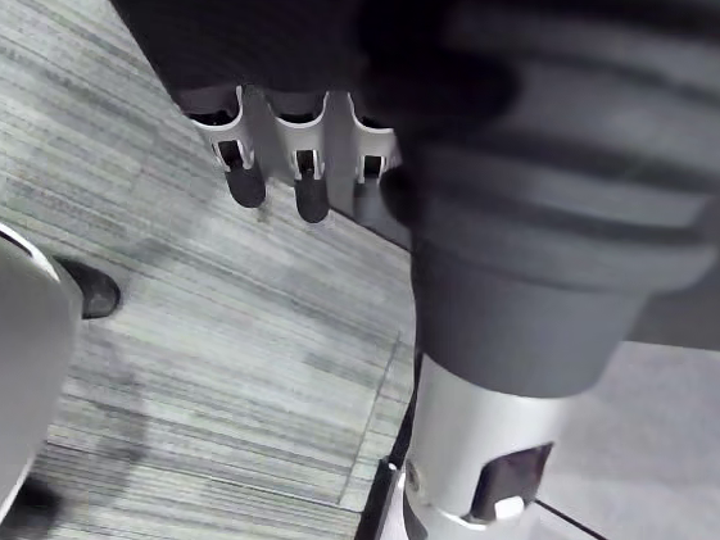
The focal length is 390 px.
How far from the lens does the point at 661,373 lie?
0.405m

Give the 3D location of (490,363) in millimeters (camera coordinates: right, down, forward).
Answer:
(22, 15, 63)

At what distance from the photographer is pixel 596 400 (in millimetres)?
454

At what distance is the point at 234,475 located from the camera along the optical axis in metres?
0.600

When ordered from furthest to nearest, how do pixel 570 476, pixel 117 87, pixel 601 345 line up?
1. pixel 117 87
2. pixel 570 476
3. pixel 601 345

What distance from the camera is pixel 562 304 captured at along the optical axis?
5.4 cm

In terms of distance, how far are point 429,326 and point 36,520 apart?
67.6 centimetres

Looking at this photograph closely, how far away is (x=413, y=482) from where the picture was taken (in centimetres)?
9.2

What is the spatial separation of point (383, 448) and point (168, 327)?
0.413 meters

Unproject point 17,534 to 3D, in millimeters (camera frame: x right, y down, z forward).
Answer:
(-418, 324, 497)

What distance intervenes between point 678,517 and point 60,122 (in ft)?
2.638

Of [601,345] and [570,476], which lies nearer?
[601,345]

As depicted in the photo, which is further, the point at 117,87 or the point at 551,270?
the point at 117,87

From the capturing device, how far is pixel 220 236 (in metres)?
0.587

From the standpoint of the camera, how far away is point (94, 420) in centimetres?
53.2

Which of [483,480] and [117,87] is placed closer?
[483,480]

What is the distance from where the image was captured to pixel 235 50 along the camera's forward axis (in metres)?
0.070

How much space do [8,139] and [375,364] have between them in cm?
58.7

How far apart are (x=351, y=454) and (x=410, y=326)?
244 mm

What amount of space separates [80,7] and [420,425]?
0.681 meters

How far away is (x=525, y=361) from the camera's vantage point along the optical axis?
6.2 cm

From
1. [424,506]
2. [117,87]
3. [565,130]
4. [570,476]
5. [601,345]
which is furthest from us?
[117,87]

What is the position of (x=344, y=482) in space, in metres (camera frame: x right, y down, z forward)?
(-0.026, 0.364, 0.671)
